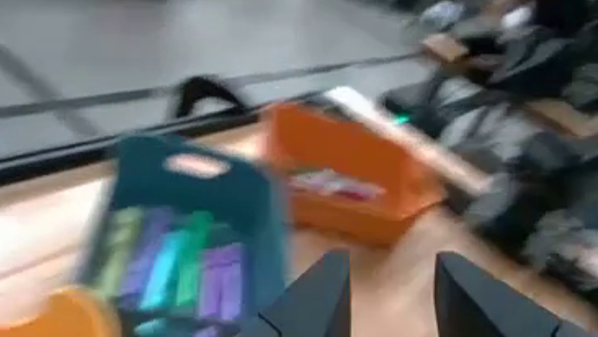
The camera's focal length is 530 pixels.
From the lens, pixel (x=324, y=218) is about fifty-eight centimetres away.
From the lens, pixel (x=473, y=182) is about eighty-three centimetres away.
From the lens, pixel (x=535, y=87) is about forty-eight centimetres away.
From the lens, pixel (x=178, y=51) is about three hundred thirty centimetres away.
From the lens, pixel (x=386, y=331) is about forty-nine centimetres away.
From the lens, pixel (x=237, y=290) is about forty-five centimetres away.
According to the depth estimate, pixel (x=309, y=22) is four hundred ninety-five centimetres from the camera.
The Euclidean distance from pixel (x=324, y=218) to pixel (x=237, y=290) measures sixteen centimetres.
